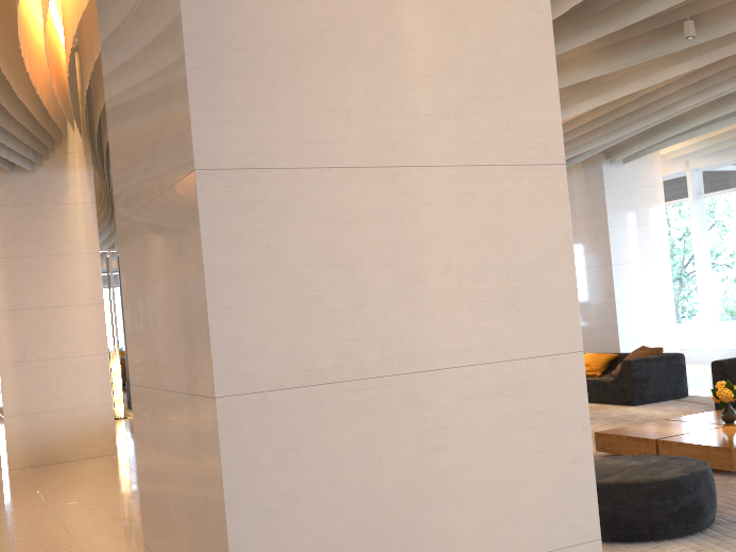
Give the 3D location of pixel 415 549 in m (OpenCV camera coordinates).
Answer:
(0.14, 0.82, 2.79)

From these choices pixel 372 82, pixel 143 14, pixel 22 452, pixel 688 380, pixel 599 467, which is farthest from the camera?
pixel 688 380

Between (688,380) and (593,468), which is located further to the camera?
(688,380)

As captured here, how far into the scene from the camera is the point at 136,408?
363 cm

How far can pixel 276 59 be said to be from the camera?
273 centimetres

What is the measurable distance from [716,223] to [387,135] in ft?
49.2

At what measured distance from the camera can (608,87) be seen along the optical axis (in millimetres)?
10057

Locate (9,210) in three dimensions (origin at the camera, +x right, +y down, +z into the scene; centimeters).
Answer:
(-427, -78, 1148)

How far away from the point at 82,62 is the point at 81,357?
12.6ft

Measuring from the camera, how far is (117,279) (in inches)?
1138

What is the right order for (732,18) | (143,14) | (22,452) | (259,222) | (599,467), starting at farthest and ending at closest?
1. (22,452)
2. (732,18)
3. (599,467)
4. (143,14)
5. (259,222)

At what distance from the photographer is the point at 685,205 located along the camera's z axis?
17197 millimetres

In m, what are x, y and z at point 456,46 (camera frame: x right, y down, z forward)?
(0.28, -0.72, 2.98)

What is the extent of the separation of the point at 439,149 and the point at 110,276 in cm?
1962

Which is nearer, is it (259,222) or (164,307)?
(259,222)

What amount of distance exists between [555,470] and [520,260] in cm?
69

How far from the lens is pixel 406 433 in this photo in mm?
2810

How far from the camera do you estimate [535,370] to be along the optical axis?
3.01m

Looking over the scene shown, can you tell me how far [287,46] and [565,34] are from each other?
564 cm

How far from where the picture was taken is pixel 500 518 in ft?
9.58

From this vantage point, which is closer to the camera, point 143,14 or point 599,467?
point 143,14

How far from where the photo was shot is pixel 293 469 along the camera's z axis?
2.66 m

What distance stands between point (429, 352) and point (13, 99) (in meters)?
8.13
